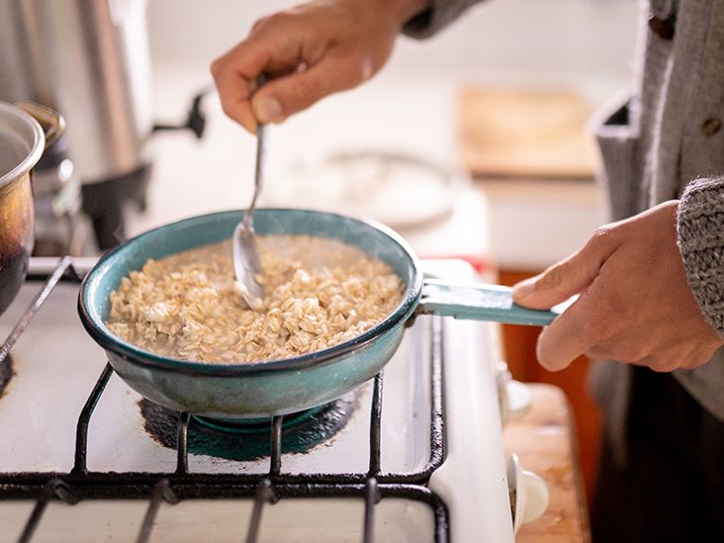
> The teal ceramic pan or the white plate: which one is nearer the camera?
teal ceramic pan
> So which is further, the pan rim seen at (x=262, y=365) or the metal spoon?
metal spoon
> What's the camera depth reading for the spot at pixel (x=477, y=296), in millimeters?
765
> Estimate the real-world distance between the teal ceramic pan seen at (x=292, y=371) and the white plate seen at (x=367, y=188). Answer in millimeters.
732
